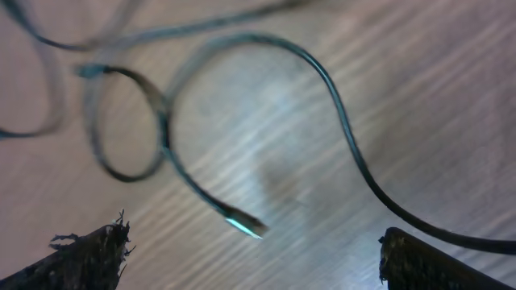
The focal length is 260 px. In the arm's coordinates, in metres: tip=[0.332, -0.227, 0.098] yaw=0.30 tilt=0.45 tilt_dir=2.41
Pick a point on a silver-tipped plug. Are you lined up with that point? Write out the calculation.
Silver-tipped plug: pixel (246, 228)
Spot straight below the gripper: (290, 184)
Gap right in the image ≈ -0.035 m
Gap up in the image ≈ -0.037 m
Image right, in the arm's axes = (cos(yaw), sin(yaw)) = (cos(0.30), sin(0.30)) = (0.955, 0.296)
Image up, in the arm's axes = (-sin(yaw), cos(yaw)) = (-0.296, 0.955)
Move = gap right × image right + gap up × image up = -0.035 × (0.955, 0.296) + (-0.037) × (-0.296, 0.955) = (-0.022, -0.046) m
New position = tip + move = (0.332, -0.227) + (-0.022, -0.046) = (0.310, -0.273) m
Distance to move = √((-0.022)² + (-0.046)²) = 0.051 m
Lined up (within 0.02 m)? 0.051 ≥ 0.02, so no
